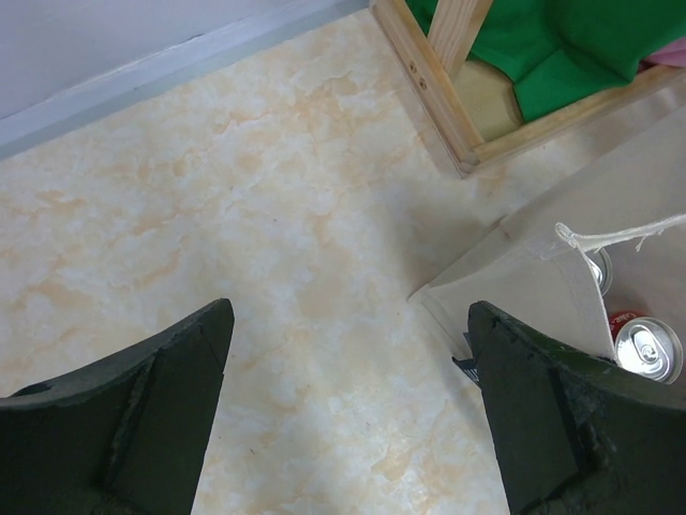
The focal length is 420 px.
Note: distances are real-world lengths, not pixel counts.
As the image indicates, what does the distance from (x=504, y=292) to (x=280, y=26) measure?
16.16 inches

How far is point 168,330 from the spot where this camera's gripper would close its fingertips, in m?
0.061

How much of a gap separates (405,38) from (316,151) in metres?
0.151

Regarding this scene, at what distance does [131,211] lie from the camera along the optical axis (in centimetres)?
43.5

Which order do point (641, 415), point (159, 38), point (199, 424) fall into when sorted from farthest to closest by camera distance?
1. point (159, 38)
2. point (199, 424)
3. point (641, 415)

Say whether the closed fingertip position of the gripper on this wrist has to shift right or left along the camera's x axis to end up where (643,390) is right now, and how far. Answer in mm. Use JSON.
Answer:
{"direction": "right", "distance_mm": 51}

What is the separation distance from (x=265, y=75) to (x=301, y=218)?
6.76 inches

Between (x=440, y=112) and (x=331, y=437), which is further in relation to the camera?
(x=440, y=112)

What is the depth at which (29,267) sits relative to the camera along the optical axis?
0.420m

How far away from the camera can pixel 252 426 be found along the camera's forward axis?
1.321 ft

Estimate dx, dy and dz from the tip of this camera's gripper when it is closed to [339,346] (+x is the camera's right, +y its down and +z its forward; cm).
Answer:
(-1.0, 6.9, 27.0)

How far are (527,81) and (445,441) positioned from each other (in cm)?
38.7

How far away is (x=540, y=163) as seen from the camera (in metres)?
0.463

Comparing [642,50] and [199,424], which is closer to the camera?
[199,424]

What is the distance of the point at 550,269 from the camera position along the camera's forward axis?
19.6 centimetres

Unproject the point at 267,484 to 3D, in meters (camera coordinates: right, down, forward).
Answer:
(-0.077, 0.214, 0.394)

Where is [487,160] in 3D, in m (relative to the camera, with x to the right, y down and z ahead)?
(0.136, -0.096, 0.409)

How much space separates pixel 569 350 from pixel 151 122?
0.476 meters

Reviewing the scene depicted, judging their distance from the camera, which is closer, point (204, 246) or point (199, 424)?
point (199, 424)

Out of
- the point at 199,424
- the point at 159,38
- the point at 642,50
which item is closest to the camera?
the point at 199,424

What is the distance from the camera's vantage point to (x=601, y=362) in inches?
3.60

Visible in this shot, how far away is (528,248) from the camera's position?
0.656ft

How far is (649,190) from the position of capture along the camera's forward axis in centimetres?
21.5

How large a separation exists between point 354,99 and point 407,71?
6.9 centimetres

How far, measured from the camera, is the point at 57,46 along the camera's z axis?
0.394m

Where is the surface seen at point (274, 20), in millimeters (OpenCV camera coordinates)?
(-84, -272, 477)

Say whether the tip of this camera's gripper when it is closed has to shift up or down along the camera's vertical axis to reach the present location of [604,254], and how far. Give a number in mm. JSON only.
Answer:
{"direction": "up", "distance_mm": 22}
